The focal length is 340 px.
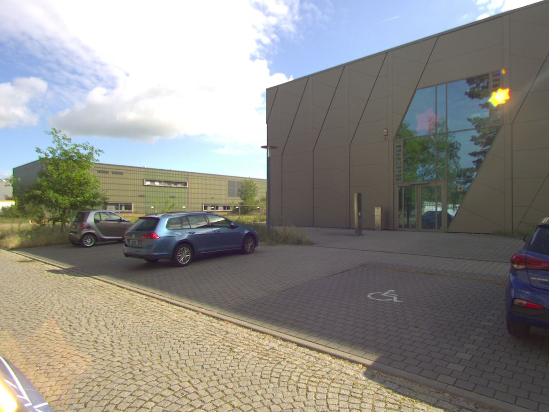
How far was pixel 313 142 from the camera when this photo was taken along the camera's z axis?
2235cm

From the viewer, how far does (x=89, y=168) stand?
60.3ft

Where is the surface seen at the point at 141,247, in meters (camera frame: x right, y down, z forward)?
(-3.47, 1.06, 9.10)

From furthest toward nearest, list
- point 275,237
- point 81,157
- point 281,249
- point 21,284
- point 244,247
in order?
point 81,157 → point 275,237 → point 281,249 → point 244,247 → point 21,284

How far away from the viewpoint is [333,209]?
840 inches

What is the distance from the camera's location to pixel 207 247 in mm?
10228

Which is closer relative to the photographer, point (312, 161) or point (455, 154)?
point (312, 161)

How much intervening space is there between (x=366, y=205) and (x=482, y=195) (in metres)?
5.96

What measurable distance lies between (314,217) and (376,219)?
482 centimetres

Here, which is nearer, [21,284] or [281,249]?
[21,284]

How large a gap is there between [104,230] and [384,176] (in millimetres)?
14391

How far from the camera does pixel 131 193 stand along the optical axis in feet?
239

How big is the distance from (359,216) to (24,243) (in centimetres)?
1513

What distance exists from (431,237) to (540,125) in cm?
648

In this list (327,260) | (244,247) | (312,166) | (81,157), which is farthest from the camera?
(312,166)

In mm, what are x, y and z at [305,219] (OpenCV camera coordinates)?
(2126, 855, 22769)

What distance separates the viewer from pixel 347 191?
67.6 ft

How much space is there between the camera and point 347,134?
812 inches

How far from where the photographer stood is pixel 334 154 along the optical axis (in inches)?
837

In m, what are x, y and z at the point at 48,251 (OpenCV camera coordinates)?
(-9.04, 1.79, 14.02)

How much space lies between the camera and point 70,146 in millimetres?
18201

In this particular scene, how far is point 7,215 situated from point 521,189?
55116 millimetres
